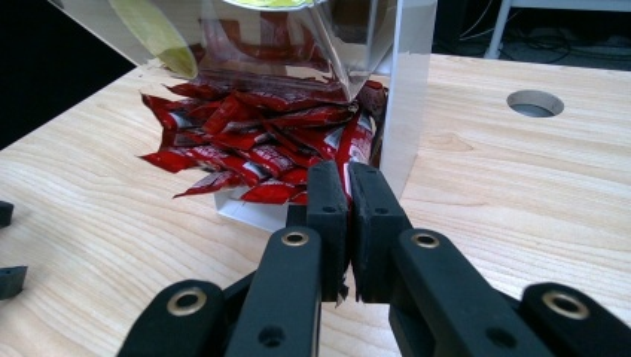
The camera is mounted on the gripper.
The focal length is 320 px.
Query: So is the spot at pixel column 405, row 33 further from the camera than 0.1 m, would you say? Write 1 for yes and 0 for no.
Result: 1
